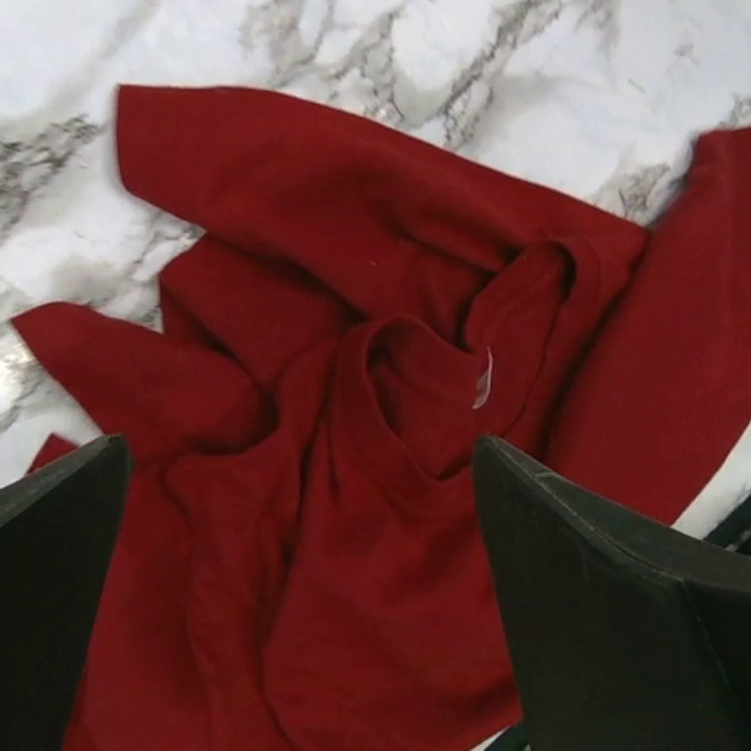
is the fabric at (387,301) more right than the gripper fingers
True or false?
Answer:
True.
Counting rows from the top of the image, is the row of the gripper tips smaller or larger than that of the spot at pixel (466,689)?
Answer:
Smaller.
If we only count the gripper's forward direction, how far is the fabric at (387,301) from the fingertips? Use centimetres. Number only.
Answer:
13.2
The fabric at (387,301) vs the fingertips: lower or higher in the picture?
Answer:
Higher.
